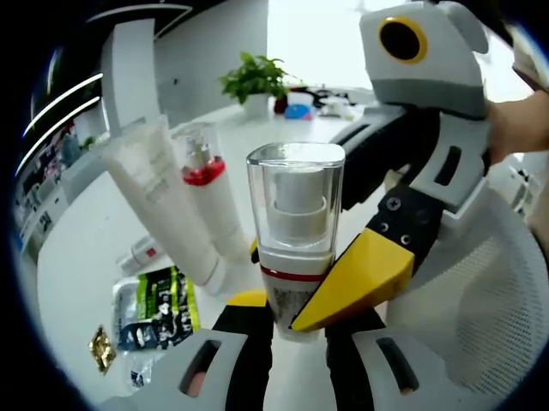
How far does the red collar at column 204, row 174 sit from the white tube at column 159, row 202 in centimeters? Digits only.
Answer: 5.1
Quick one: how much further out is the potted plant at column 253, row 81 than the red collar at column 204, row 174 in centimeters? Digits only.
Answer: 54.1
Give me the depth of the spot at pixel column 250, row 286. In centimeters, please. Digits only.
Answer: 19.5
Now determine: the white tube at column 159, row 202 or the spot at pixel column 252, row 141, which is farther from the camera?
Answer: spot at pixel column 252, row 141
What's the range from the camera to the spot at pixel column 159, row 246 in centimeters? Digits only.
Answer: 21.4
